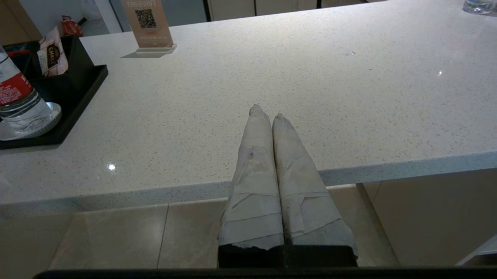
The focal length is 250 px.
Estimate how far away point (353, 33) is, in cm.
60.8
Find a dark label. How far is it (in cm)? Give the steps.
Location: (52, 49)
Edge pixels: (53, 43), (53, 66)
Span in pixels = 66 - 43 = 23 px
True span ≈ 4.5 cm
Depth = focal length × true span / span in pixels = 250 × 4.5 / 23 = 48.9 cm
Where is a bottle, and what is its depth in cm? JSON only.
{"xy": [25, 109], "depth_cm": 41.2}
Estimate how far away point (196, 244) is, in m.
1.17
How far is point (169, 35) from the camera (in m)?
0.61
